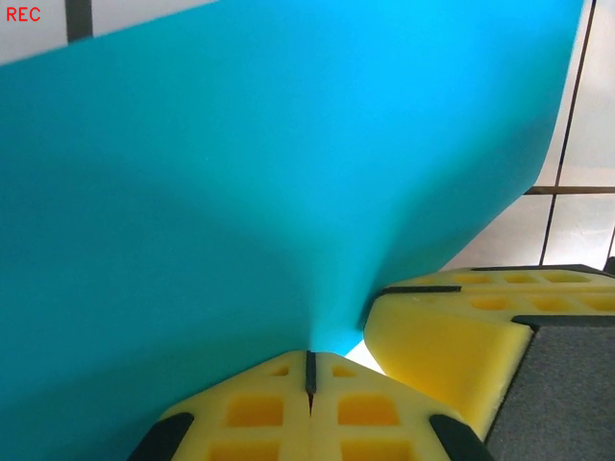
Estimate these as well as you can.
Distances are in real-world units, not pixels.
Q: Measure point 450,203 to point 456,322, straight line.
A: The Euclidean distance from point 450,203 to point 456,322 measures 5.8 cm.
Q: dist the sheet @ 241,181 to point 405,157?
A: In the real scene, the sheet @ 241,181 and point 405,157 are separated by 5.5 cm, point to point.
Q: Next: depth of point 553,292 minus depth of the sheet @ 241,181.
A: The front-to-back separation from the sheet @ 241,181 back to point 553,292 is 2.1 cm.
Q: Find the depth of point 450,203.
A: The camera is separated from point 450,203 by 13.2 cm.
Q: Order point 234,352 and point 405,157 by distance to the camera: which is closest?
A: Of the two, point 234,352 and point 405,157, the one nearest the camera is point 234,352.
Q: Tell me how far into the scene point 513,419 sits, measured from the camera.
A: Point 513,419 lies at roughly 7.8 cm from the camera.
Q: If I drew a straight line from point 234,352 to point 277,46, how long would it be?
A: A straight line from point 234,352 to point 277,46 would be 6.3 cm long.
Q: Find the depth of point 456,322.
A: Along the camera's viewing axis, point 456,322 is 8.4 cm out.
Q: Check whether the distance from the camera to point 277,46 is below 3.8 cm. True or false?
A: false
